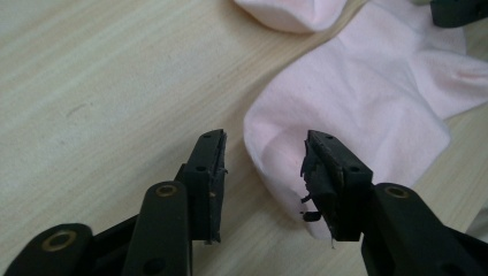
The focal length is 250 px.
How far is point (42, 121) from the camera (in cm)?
10.8
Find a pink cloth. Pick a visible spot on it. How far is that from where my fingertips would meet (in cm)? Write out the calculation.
Where the fingertips would meet: pixel (265, 154), depth ≈ 11.4 cm
Pink cloth: pixel (372, 90), depth ≈ 13.4 cm
Forward = object depth - fingertip depth = 13.4 - 11.4 = 2.0 cm
Right of the fingertips ≈ 6.0 cm
Down from the fingertips ≈ -3.3 cm
Straight-line distance = √(forward² + right² + down²) = √(2.0² + 6.0² + (-3.3)²) = 7.1 cm
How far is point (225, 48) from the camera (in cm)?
13.3
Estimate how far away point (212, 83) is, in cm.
12.8
